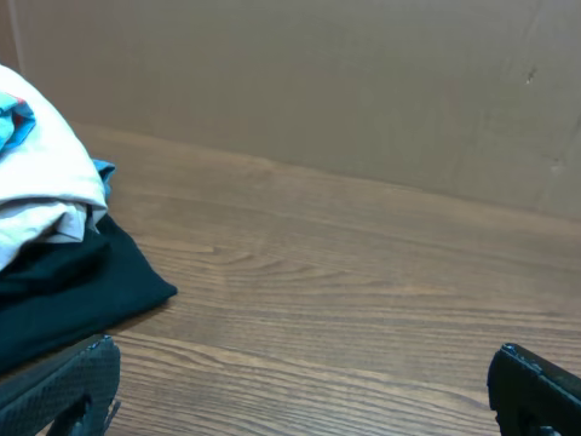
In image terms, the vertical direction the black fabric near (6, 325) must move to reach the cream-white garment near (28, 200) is up.
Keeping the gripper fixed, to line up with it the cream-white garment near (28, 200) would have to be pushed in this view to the right.
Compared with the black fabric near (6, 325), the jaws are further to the right in the image.
